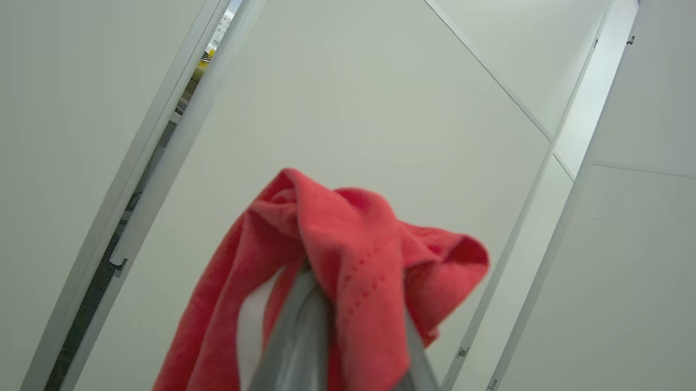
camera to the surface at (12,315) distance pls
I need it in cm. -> 45.1
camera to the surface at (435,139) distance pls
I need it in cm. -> 79.1
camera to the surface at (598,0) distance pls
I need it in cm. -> 100.8
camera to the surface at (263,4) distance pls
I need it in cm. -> 53.3
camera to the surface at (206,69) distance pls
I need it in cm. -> 51.8
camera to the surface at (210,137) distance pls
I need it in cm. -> 54.5
